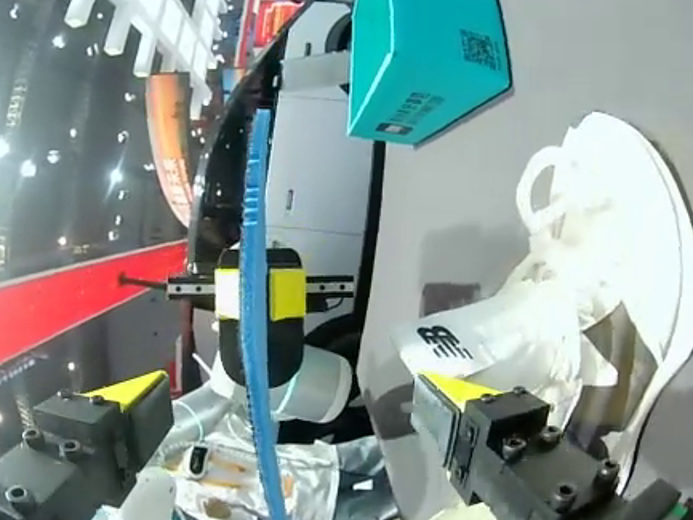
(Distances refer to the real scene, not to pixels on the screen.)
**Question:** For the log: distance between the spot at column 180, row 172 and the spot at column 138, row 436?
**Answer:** 6.13 metres

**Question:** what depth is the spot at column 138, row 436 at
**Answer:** 0.07 metres

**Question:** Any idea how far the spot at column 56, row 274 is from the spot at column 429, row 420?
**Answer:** 5.68 metres

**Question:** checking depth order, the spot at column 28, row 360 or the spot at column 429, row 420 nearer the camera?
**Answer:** The spot at column 429, row 420

